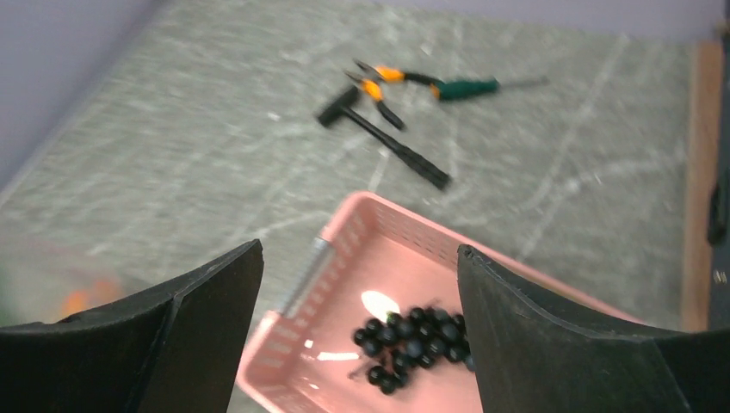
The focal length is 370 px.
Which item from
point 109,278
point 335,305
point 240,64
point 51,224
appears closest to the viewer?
point 335,305

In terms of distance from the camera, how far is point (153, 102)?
0.589 meters

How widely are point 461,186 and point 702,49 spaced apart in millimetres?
400

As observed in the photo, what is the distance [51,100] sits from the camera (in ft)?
1.993

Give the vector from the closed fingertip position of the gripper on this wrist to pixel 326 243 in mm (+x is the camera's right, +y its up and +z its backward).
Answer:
(-37, -18, -208)

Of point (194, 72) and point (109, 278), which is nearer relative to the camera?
point (109, 278)

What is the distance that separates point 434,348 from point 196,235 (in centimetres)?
32.3

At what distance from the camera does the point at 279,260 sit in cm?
44.6

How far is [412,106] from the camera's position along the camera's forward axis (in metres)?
0.526

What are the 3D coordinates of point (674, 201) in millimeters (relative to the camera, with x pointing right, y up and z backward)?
(347, 3, -423)

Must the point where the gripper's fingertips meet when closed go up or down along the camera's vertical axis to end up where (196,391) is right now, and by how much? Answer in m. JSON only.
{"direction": "down", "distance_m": 0.030}

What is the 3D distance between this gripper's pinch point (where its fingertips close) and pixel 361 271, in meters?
0.283

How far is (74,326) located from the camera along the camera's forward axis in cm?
6.7

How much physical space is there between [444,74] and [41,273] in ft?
1.983

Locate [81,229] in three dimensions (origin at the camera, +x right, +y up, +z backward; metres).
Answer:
(-0.391, -0.033, -0.498)

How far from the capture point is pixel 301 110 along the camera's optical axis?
0.546 meters

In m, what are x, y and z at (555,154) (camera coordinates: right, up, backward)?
(0.231, 0.063, -0.467)

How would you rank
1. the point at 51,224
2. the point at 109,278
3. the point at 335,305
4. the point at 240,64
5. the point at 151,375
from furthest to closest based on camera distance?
the point at 240,64 → the point at 51,224 → the point at 109,278 → the point at 335,305 → the point at 151,375

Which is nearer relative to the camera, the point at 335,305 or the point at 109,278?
the point at 335,305

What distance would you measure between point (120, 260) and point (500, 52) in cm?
59.8

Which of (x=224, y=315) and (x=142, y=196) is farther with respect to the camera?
(x=142, y=196)

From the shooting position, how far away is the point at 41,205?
1.717 ft

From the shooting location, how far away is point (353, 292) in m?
0.417

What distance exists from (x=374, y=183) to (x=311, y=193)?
82 millimetres

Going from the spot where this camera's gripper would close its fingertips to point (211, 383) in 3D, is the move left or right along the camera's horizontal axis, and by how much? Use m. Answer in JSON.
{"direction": "left", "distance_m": 0.040}

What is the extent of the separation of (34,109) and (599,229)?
2.733ft

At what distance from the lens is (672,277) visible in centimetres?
38.7
